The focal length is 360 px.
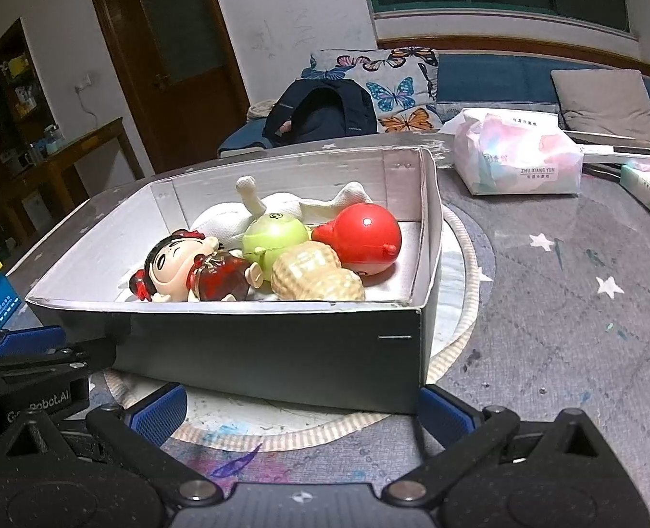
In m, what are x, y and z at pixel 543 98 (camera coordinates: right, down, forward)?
(1.134, -0.884, 1.456)

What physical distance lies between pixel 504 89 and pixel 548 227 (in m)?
1.662

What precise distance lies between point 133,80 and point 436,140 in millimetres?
2341

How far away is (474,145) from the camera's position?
0.970 feet

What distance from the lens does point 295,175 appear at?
0.305 meters

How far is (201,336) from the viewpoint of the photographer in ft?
0.509

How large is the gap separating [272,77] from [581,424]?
2132 millimetres

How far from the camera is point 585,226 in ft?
0.841

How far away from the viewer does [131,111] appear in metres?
2.073

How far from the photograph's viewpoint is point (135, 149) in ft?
7.414

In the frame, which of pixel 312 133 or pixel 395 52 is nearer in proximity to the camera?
pixel 312 133

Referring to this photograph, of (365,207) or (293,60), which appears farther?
(293,60)

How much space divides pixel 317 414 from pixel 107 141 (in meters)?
2.544

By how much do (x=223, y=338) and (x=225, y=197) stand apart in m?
0.214

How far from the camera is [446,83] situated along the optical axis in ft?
5.027

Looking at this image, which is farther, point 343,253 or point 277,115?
point 277,115

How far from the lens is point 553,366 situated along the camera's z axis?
0.162 meters

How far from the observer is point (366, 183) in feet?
0.960

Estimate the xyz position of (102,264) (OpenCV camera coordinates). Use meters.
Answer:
(-0.205, -0.004, 0.284)

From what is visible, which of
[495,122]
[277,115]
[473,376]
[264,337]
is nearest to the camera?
[264,337]

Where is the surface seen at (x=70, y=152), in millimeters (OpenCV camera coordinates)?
(-1546, -742, 1725)

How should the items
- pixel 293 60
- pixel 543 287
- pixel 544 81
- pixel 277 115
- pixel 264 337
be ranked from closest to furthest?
pixel 264 337 < pixel 543 287 < pixel 277 115 < pixel 544 81 < pixel 293 60

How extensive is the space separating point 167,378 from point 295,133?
1.222 metres
